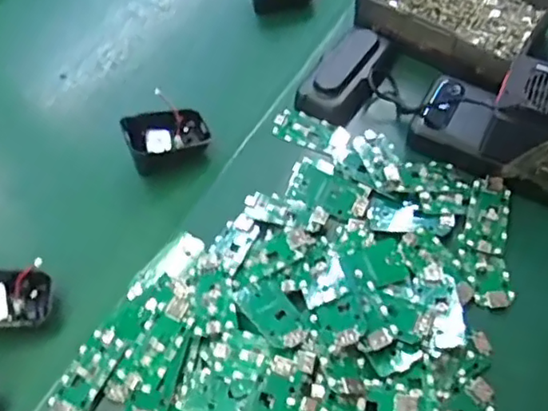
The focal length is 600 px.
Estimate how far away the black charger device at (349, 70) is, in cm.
53.2
